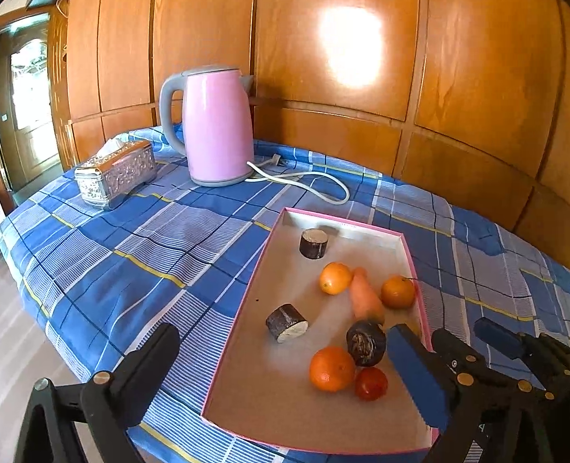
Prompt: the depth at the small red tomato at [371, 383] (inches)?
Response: 6.7 inches.

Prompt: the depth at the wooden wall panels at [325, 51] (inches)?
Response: 17.7 inches.

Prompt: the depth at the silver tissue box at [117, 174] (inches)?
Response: 16.4 inches.

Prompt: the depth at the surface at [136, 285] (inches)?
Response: 10.4 inches.

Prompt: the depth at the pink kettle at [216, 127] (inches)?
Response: 16.9 inches.

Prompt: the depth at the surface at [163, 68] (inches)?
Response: 23.3 inches.

